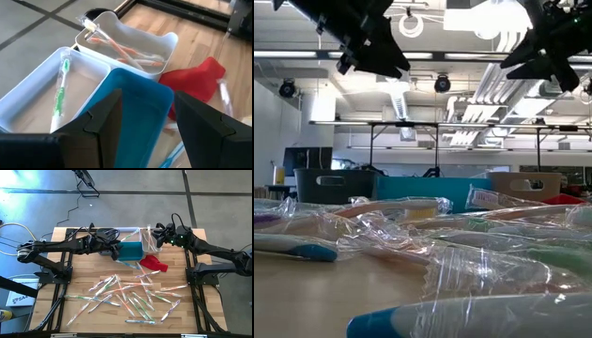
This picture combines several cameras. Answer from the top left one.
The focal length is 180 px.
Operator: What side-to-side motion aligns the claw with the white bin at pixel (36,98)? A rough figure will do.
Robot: 8 inches to the left
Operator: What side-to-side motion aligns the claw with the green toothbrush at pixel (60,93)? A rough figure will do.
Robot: 6 inches to the left
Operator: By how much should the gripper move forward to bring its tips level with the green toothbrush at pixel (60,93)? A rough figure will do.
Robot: 9 inches
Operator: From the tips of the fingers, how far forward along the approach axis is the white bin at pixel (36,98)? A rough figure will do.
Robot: 9 inches
